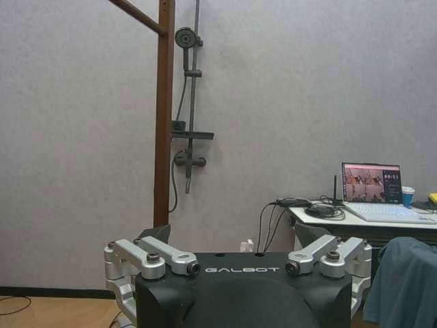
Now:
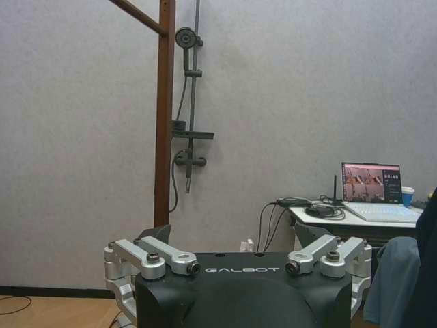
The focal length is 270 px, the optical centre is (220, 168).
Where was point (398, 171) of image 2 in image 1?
[398, 171]
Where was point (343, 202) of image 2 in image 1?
[343, 202]
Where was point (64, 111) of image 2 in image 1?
[64, 111]
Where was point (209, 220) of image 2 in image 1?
[209, 220]
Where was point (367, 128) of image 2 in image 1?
[367, 128]
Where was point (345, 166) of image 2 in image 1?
[345, 166]
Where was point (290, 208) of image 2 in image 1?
[290, 208]
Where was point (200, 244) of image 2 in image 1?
[200, 244]
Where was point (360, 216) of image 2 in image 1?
[360, 217]
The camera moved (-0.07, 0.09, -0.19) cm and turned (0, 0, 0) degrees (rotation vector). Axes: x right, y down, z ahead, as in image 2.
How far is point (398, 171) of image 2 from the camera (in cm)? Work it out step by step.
In image 1: (398, 171)
Lens distortion: small
With the camera's turn undone = (398, 171) rotated by (0, 0, 0) degrees = (398, 171)
Disparity in x = 398 − 398 = 0 px, too small to triangulate
Depth by eye ≈ 156.8 cm
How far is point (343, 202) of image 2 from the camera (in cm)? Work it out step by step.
In image 1: (343, 202)
Lens distortion: small
With the camera's turn undone = (343, 202) rotated by (0, 0, 0) degrees = (343, 202)
Disparity in x = 343 − 343 = 0 px, too small to triangulate
Depth by eye ≈ 151.8 cm
